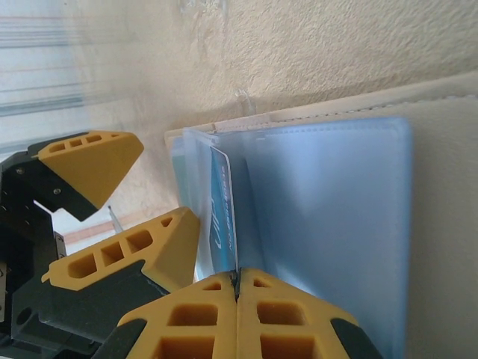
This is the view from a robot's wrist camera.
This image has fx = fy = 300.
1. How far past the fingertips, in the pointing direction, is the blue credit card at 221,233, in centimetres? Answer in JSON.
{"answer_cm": 2.4}
